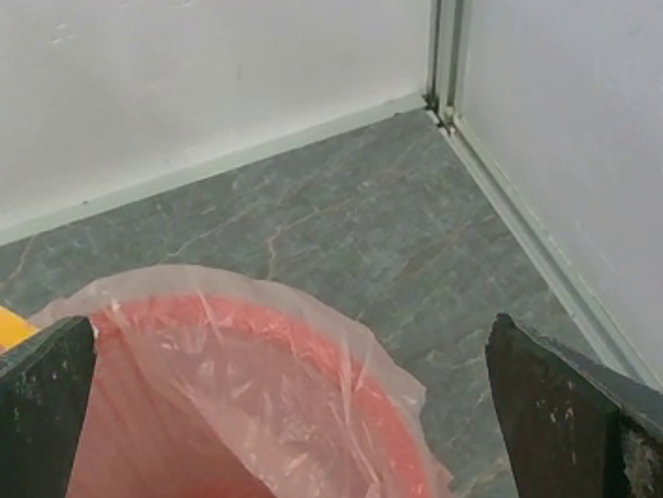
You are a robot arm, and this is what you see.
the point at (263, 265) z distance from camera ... 67 cm
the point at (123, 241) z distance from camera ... 69 cm
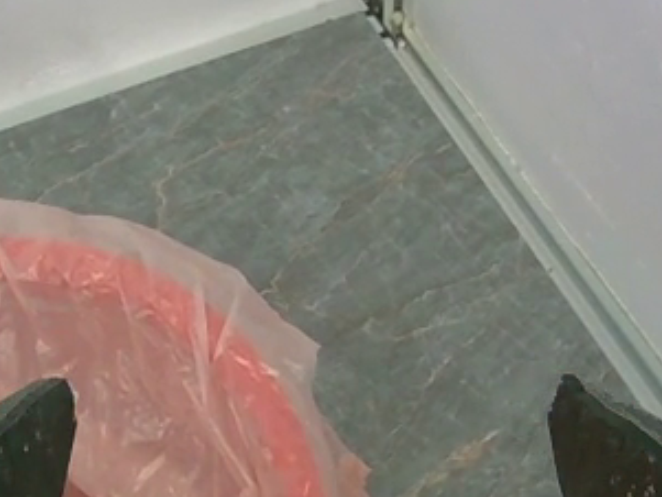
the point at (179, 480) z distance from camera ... 32 cm
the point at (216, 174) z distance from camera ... 61 cm
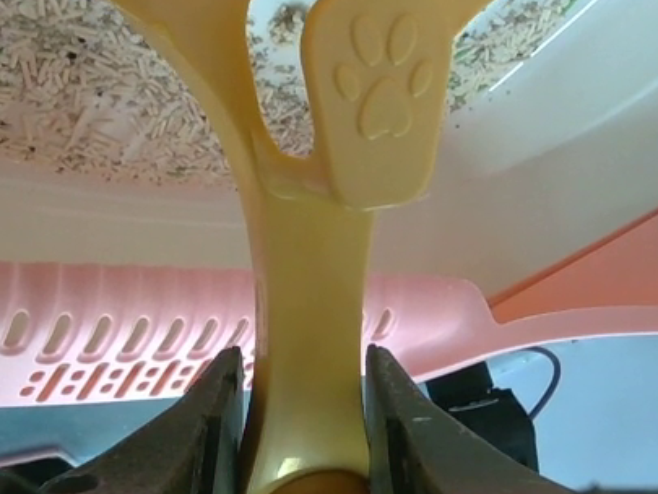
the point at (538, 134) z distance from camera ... 27 cm
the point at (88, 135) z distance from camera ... 24 cm
